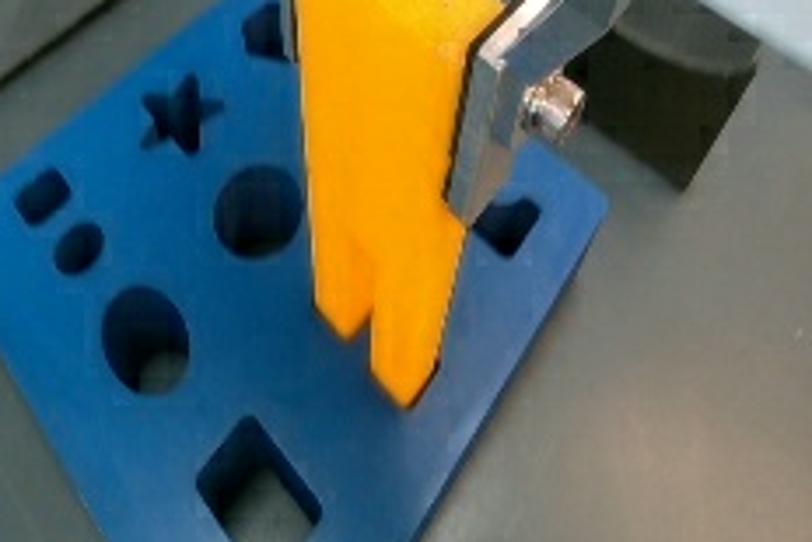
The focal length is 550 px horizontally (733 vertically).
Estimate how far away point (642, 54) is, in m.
0.300
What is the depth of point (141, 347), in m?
0.264
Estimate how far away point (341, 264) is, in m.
0.194
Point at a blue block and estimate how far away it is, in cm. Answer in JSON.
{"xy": [162, 225], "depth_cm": 25.1}
